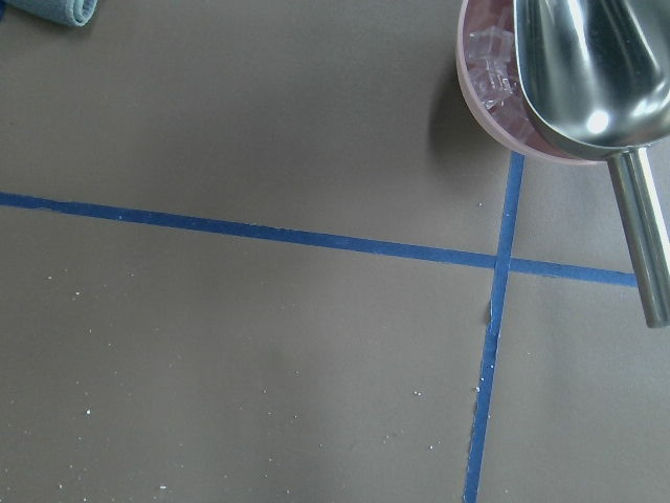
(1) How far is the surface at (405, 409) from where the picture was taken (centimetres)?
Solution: 36.2 cm
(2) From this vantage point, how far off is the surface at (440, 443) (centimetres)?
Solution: 36.2 cm
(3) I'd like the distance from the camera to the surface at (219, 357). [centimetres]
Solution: 36.4 cm
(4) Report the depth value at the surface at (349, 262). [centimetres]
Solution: 36.1 cm
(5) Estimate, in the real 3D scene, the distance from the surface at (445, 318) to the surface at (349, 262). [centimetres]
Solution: 8.3 cm
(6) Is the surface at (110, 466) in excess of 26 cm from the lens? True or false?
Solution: true
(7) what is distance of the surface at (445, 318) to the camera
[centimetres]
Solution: 36.1 cm
